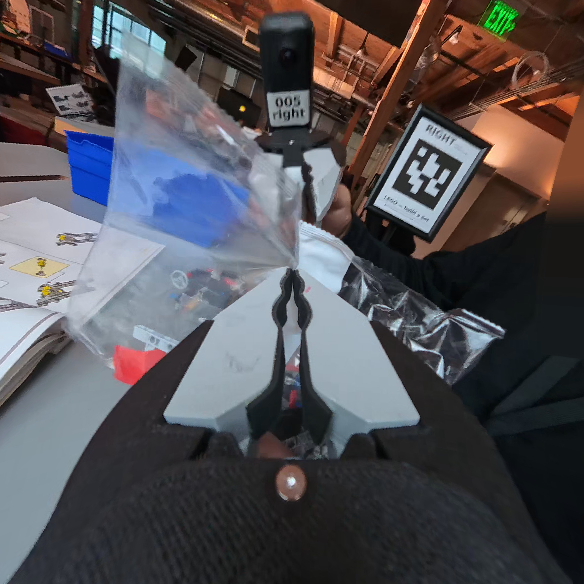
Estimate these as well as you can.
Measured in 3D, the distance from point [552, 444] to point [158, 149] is 33.8 centimetres.
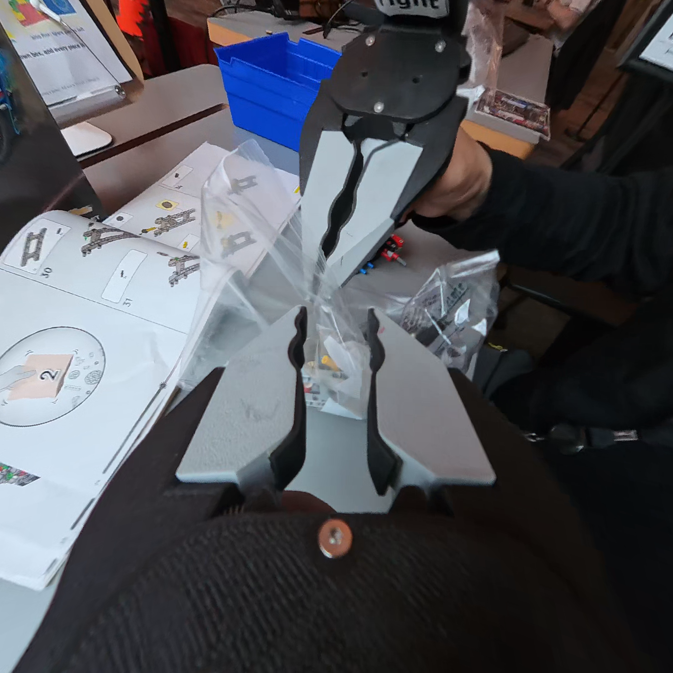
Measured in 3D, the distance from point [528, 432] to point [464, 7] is 34.1 centimetres.
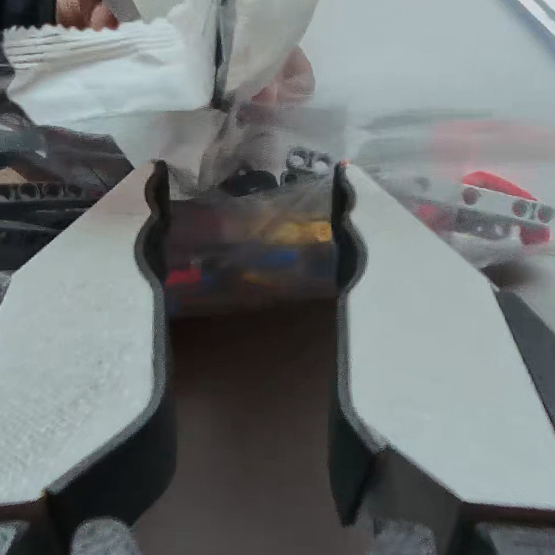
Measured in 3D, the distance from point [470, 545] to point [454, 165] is 9.0 centimetres.
